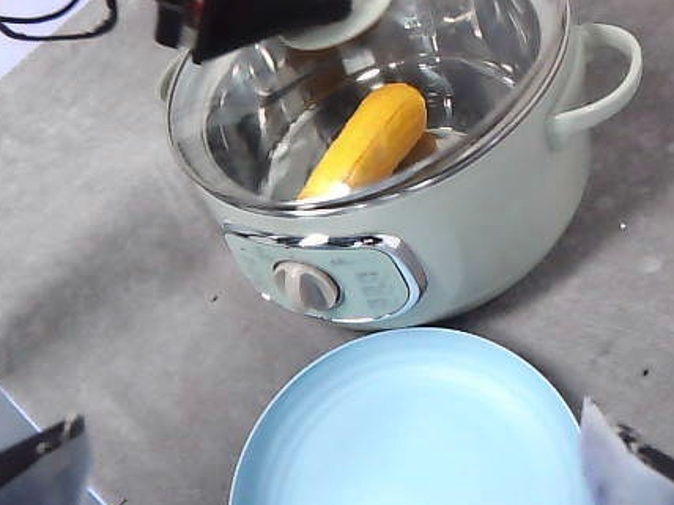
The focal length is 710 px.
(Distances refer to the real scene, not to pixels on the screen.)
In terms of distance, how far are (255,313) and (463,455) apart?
188mm

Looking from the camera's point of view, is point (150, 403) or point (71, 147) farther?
point (71, 147)

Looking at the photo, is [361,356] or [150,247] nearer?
[361,356]

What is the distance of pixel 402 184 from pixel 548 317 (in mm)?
147

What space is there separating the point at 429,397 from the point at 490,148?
15.5cm

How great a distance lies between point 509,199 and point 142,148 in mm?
407

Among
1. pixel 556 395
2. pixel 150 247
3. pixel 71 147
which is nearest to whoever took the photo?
pixel 556 395

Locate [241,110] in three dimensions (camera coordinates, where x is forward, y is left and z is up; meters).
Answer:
(0.487, 0.064, 0.095)

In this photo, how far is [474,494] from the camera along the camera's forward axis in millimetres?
375

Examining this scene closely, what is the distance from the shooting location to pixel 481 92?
49.9 cm

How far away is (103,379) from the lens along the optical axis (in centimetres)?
51.6

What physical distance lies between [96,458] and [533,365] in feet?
0.964

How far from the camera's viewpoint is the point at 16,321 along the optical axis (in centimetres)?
58.3

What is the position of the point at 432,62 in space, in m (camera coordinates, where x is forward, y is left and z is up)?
(0.514, -0.068, 0.135)

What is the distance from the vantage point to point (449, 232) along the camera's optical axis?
14.61 inches

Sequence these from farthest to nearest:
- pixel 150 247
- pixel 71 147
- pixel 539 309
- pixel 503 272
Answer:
1. pixel 71 147
2. pixel 150 247
3. pixel 539 309
4. pixel 503 272

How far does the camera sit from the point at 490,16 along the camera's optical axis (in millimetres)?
464

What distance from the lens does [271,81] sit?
1.646ft

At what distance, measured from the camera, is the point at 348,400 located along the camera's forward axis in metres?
0.433

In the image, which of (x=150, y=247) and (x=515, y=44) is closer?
(x=515, y=44)

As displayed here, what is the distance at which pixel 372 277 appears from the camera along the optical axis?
382 mm

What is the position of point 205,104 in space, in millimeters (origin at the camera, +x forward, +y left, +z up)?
(464, 84, 95)

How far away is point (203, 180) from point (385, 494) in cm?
20.6
